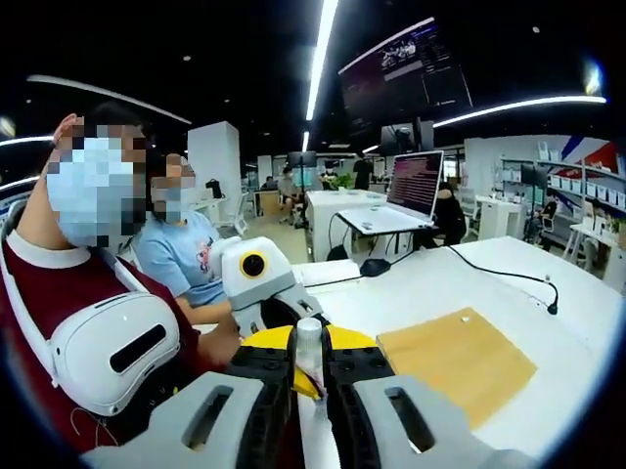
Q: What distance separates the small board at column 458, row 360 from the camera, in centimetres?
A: 19.3 centimetres
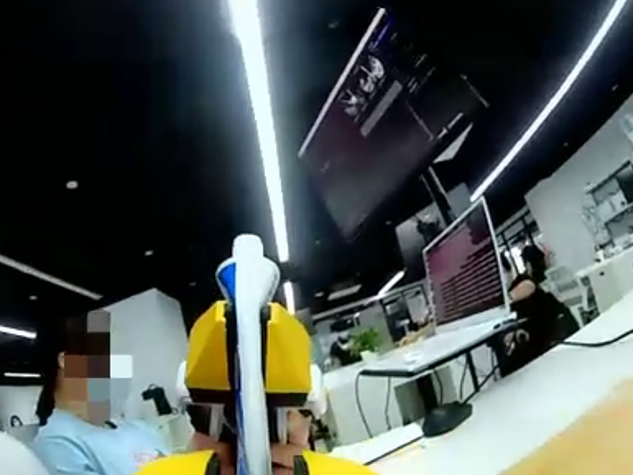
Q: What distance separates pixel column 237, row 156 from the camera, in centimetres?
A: 309.3 centimetres
